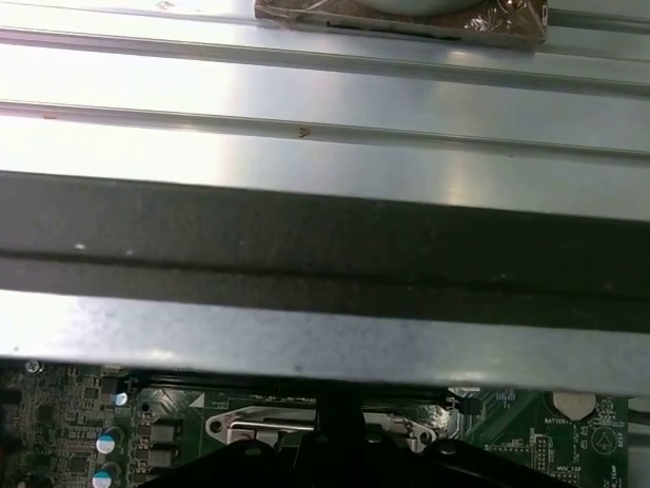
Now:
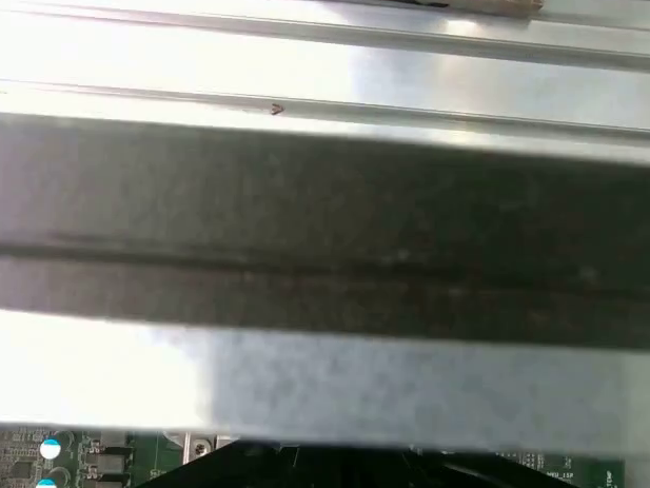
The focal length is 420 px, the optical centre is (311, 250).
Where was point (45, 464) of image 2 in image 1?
[98, 459]
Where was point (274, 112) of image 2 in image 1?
[301, 135]
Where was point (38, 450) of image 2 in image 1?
[93, 446]
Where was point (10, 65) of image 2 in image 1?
[61, 94]
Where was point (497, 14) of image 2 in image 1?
[504, 47]
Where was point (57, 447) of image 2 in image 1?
[111, 442]
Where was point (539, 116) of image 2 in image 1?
[544, 139]
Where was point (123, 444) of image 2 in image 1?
[170, 440]
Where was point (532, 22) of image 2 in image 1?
[536, 54]
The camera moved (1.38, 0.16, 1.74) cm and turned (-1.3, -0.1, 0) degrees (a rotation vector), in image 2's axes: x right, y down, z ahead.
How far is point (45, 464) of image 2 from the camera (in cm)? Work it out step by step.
Same point in image 1: (98, 459)
Lens distortion: small
Without the rotation = (98, 459) rotated by (1.3, 0.1, 0) degrees = (101, 447)
Shift in x = 101 - 45 = 56 px
Pixels from centre = 101 - 311 = -210 px
Depth = (focal length * move right - pixels from centre * move ahead) / shift = (420 * 1.38 - (-210) * 1.74) / 56 = (579.6 - (-365.4)) / 56 = 945 / 56 = 16.9 cm
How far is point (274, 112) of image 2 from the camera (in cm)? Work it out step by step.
Same point in image 1: (301, 135)
Lens distortion: small
Without the rotation = (301, 135) rotated by (1.3, 0.1, 0) degrees = (302, 125)
Shift in x = 302 - 274 = 28 px
Pixels from centre = 302 - 311 = -9 px
Depth = (focal length * move right - pixels from centre * move ahead) / shift = (420 * 1.38 - (-9) * 1.74) / 28 = (579.6 - (-15.66)) / 28 = 595.26 / 28 = 21.3 cm
